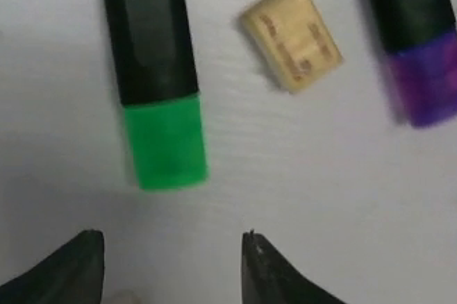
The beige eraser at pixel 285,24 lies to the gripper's right.
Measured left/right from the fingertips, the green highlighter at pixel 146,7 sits 0.9 centimeters left.
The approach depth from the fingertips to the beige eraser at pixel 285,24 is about 7.7 centimeters.
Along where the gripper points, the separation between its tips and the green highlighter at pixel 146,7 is 7.1 centimeters.
